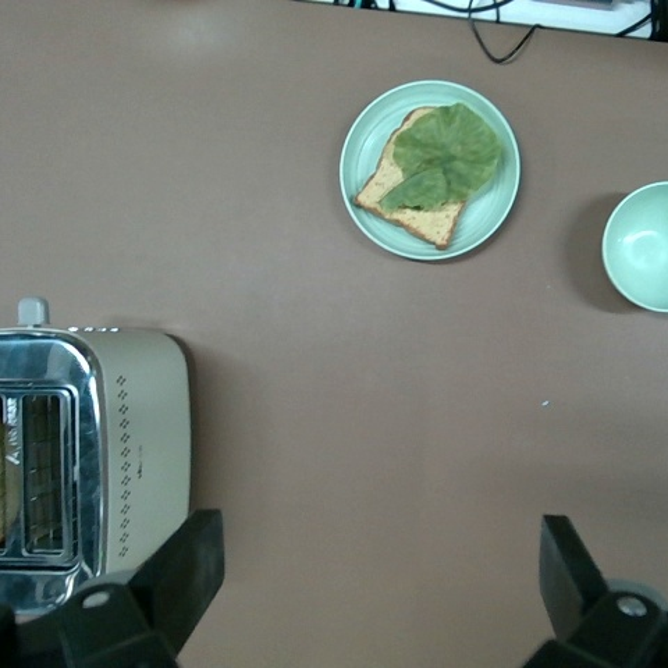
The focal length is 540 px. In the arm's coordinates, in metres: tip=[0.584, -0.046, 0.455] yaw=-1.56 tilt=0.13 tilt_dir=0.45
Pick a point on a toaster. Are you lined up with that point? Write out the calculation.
Toaster: pixel (88, 400)
Going straight down, the gripper lands at: (431, 405)
Error right in the picture ≈ -0.291 m
Error up in the picture ≈ 0.025 m
Picture right, in the arm's axes = (cos(yaw), sin(yaw)) = (cos(-1.56), sin(-1.56)) = (0.011, -1.000)
Picture up, in the arm's axes = (-sin(yaw), cos(yaw)) = (1.000, 0.011)
Move = error right × picture right + error up × picture up = -0.291 × (0.011, -1.000) + 0.025 × (1.000, 0.011) = (0.022, 0.291) m
New position = tip + move = (0.584, -0.046) + (0.022, 0.291) = (0.606, 0.245) m
Length of the move = √(0.022² + 0.291²) = 0.292 m
Lined up (within 0.02 m)? 0.292 ≥ 0.02, so no
